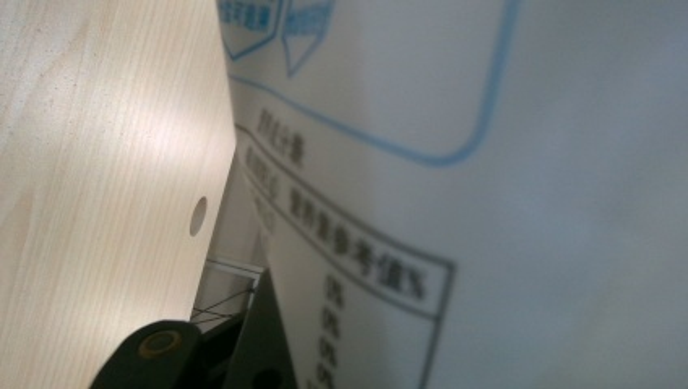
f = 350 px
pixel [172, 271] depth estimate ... 41.0 cm
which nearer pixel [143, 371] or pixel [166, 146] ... Pixel [143, 371]
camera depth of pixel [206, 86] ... 36.7 cm
